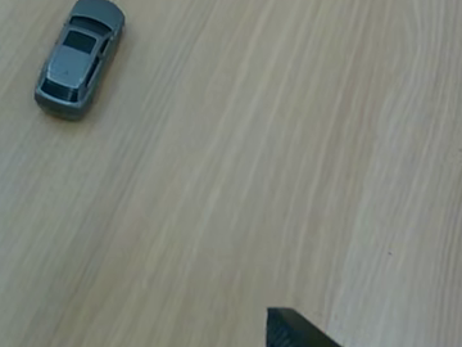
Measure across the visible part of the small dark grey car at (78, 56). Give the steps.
Real size ≈ 2.4 cm
Edge pixels: (55, 45), (104, 68)
Apparent size = √((104 - 55)² + (68 - 45)²) = 54 px
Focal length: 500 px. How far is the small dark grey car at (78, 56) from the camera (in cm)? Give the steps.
Depth = focal length · real size / apparent size = 500 · 2.4 / 54 = 22.2 cm
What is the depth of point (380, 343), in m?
0.22
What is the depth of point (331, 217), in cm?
24.0
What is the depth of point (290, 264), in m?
0.23
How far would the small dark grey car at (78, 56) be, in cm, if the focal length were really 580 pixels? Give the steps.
Depth = focal length · real size / apparent size = 580 · 2.4 / 54 = 25.8 cm
